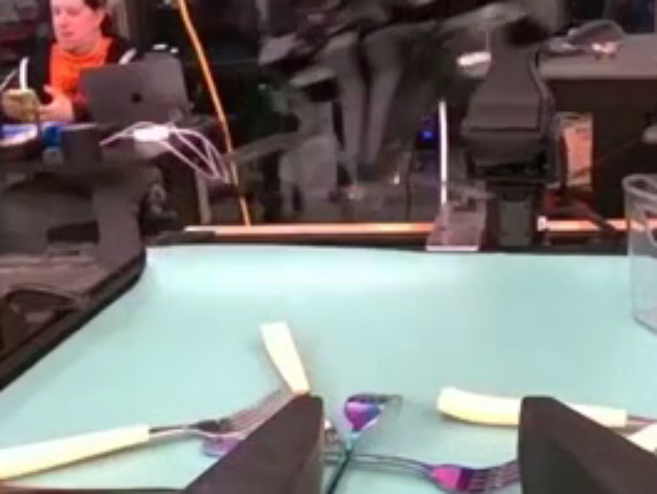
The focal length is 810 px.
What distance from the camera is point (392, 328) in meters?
0.63

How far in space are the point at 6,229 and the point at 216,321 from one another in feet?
10.97

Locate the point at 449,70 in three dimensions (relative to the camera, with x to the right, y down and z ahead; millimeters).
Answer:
(66, -95, 441)

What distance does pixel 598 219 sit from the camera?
0.84 meters

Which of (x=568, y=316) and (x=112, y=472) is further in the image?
(x=568, y=316)

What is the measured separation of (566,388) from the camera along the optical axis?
0.51 meters

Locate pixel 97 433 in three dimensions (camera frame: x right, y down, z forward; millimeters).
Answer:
(-139, 113, 483)

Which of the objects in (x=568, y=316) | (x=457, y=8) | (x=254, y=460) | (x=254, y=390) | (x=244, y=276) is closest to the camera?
(x=254, y=460)

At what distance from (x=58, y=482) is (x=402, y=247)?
455mm

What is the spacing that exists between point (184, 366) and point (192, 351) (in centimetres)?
2.5

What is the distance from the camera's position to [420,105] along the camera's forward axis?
1.445ft

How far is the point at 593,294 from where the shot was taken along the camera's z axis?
66.6 cm

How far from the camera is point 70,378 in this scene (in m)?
0.58

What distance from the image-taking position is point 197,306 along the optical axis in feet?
2.31

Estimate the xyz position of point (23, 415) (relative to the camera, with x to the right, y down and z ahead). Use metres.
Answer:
(-0.203, 0.113, 0.532)

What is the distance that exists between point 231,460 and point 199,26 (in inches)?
148.00

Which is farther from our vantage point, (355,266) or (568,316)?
(355,266)

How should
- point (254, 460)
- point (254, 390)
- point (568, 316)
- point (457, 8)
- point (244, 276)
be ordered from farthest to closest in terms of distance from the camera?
point (244, 276) → point (568, 316) → point (254, 390) → point (457, 8) → point (254, 460)

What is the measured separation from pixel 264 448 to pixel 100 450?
420mm

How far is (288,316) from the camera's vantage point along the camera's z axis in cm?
66.9

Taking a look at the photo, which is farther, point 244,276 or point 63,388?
point 244,276

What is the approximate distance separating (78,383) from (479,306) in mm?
318

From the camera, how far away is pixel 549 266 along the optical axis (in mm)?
735
